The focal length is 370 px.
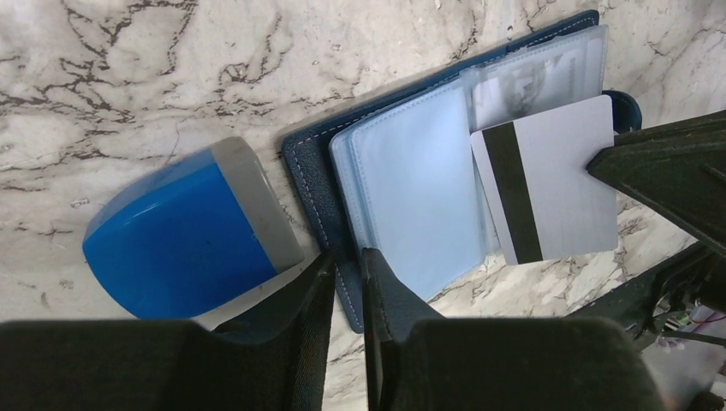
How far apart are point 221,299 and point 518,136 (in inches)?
5.22

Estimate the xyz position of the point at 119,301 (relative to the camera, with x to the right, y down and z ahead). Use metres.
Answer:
(-0.069, 0.026, 0.103)

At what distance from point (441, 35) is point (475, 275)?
0.130 meters

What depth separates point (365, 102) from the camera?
135mm

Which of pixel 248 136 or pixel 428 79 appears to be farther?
pixel 428 79

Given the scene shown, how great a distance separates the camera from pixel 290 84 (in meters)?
0.120

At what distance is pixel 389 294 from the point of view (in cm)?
9.4

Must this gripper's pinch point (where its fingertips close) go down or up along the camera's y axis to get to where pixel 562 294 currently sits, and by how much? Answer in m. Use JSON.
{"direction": "down", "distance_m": 0.043}

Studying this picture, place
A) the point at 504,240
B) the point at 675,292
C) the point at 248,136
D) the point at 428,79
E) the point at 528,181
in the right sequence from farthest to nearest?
1. the point at 675,292
2. the point at 504,240
3. the point at 528,181
4. the point at 428,79
5. the point at 248,136

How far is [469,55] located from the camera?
0.491 feet

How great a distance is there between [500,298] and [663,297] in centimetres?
23.8

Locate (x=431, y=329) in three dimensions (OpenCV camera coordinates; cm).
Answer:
(0.6, 1.1, 3.3)

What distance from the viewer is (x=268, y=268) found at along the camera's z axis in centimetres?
11.7

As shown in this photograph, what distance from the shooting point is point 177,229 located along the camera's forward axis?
0.100m

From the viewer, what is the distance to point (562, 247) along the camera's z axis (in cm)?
18.7

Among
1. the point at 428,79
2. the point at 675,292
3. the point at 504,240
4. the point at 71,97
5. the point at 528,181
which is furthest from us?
the point at 675,292

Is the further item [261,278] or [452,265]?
[452,265]

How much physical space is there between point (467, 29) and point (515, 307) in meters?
0.181

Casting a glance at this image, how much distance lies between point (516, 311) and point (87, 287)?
235 mm

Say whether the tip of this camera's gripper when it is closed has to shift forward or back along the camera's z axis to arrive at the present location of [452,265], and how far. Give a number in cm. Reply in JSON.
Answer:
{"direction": "forward", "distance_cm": 3.4}

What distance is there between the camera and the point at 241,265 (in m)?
0.112

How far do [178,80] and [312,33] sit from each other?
1.69 inches

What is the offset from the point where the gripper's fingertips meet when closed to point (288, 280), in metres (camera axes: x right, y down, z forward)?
(-0.024, 0.010, 0.001)

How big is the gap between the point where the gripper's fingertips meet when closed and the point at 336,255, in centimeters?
0.7

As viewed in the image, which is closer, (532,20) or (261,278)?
(261,278)

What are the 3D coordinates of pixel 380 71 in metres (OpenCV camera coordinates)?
(0.005, -0.050, 0.133)

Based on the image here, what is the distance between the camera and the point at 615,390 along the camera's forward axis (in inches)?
1.18
